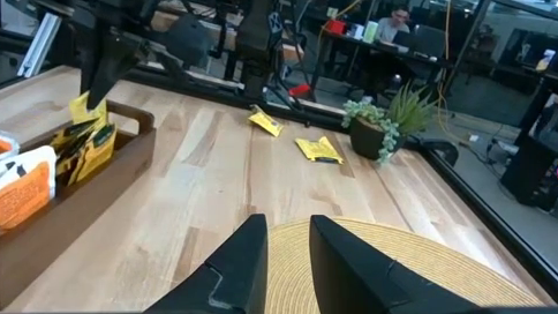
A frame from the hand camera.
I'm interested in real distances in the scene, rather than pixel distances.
Distance (the spot at pixel (310, 185), the spot at pixel (473, 70)) = 4.31 metres
the spot at pixel (117, 267) depth (from camera) = 0.29 metres
the spot at pixel (435, 14) distance from lens = 4.01 metres
lens-to-spot at pixel (535, 292) distance = 0.42 metres
the spot at pixel (542, 95) distance from viewpoint = 3.74 metres
the spot at pixel (495, 0) depth from viewpoint = 3.98 metres
greater camera distance (the spot at pixel (310, 185), the spot at pixel (473, 70)) = the spot at pixel (473, 70)
